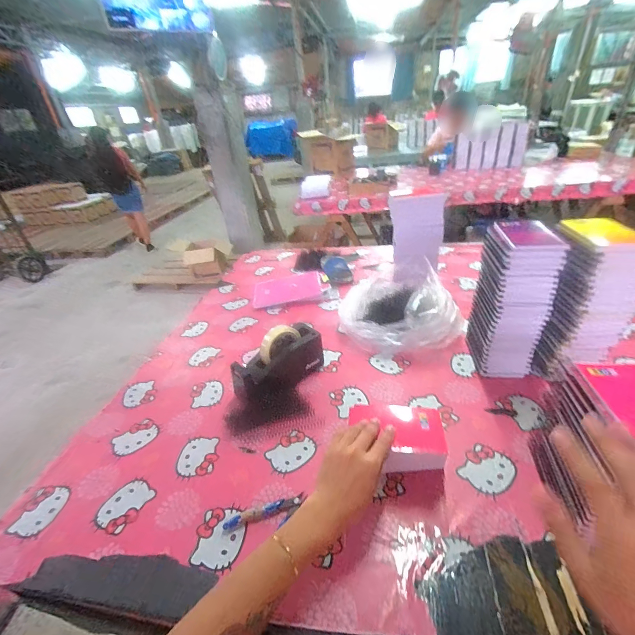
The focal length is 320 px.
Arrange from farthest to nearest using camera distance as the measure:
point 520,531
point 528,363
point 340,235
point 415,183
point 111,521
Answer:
1. point 340,235
2. point 415,183
3. point 528,363
4. point 111,521
5. point 520,531

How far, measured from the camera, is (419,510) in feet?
1.541

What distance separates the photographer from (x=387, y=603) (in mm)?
389

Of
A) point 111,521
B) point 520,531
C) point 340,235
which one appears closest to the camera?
point 520,531

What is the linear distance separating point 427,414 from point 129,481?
52.5 cm

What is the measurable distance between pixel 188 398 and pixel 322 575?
1.473 feet

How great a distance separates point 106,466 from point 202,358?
305 millimetres

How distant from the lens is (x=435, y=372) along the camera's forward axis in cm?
70.3

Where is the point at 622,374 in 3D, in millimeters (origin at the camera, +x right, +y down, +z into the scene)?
(365, 69, 385)

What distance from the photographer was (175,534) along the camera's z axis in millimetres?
479

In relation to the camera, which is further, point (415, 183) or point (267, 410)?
point (415, 183)

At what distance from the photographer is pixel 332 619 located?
0.377 metres

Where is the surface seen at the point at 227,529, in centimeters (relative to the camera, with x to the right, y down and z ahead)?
(-13.4, 31.4, 47.6)

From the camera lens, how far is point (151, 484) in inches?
21.74

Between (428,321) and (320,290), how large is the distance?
0.409 m

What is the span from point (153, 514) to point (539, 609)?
534mm

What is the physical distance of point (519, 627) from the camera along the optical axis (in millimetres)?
359

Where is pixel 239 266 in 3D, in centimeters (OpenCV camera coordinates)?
(-32.7, -21.2, 134.0)

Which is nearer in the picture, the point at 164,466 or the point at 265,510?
the point at 265,510

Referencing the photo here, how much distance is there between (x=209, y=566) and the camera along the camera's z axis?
0.442m

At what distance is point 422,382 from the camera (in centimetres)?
68.2

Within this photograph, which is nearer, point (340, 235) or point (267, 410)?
point (267, 410)

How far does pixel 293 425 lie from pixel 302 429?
2.1cm
